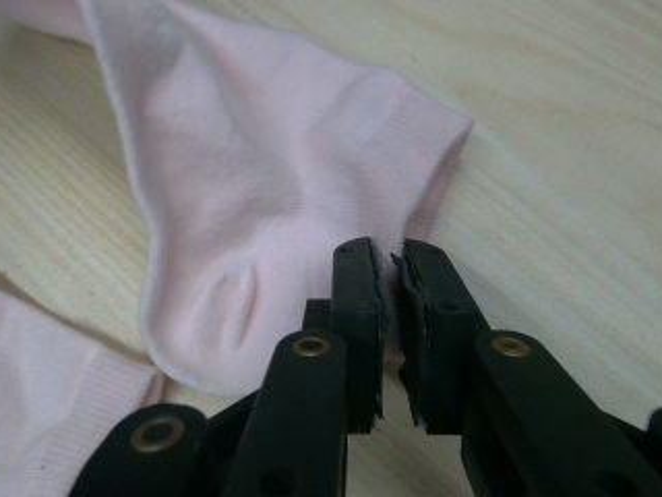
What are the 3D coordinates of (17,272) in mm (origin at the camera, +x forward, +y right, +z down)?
(125, -85, 7)

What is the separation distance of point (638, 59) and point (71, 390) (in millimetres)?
177

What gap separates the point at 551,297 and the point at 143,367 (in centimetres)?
10.0

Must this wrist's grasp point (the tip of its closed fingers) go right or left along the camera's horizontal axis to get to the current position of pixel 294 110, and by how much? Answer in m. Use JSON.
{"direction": "left", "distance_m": 0.022}

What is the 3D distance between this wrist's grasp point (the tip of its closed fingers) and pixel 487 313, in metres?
0.029

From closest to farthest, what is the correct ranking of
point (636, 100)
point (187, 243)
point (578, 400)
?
point (578, 400)
point (187, 243)
point (636, 100)

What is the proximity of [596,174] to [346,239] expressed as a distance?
2.91 inches

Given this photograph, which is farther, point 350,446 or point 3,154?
point 3,154

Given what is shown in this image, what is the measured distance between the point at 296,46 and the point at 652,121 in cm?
10.0

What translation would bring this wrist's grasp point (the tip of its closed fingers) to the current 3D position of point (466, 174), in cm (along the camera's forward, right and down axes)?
(0.9, 2.4, -2.6)

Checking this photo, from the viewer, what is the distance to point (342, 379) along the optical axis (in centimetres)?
6.2

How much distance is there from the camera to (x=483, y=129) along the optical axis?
0.124 meters

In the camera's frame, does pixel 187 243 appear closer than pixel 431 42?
Yes

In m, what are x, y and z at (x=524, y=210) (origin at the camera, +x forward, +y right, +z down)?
(0.118, 0.052, -0.010)

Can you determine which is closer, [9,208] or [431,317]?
[431,317]

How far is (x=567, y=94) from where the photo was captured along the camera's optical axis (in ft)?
0.410

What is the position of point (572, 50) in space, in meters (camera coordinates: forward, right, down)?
(0.128, 0.071, -0.058)

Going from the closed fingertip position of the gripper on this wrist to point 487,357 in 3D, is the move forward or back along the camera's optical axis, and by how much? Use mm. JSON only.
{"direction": "back", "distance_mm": 46}

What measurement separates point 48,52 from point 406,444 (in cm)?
15.5

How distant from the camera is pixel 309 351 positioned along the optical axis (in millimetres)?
69

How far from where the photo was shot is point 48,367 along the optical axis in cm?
11.3

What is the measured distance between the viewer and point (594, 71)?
126 millimetres

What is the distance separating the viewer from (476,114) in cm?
12.6

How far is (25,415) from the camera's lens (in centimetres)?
11.0

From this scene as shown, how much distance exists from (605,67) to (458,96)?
4.3 centimetres

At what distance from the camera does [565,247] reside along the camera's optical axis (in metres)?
0.115

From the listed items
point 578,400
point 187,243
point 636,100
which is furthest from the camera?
point 636,100
